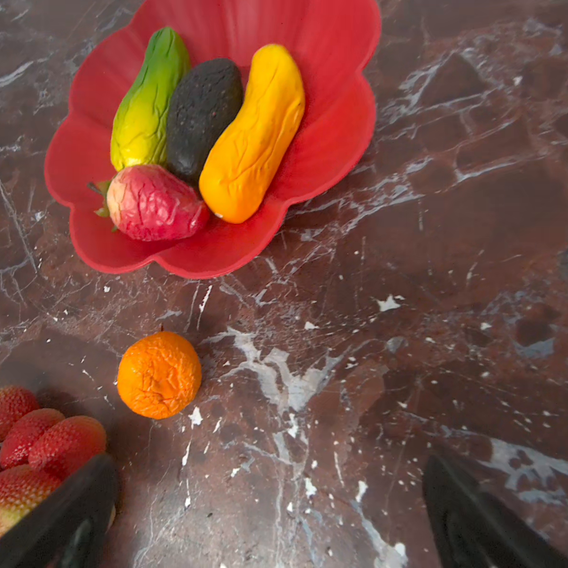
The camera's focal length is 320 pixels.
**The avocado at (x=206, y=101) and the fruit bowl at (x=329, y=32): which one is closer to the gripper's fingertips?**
The avocado.

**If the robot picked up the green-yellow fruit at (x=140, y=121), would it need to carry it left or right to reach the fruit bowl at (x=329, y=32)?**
Right.

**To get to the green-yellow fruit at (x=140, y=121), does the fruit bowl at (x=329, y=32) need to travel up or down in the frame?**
Down.

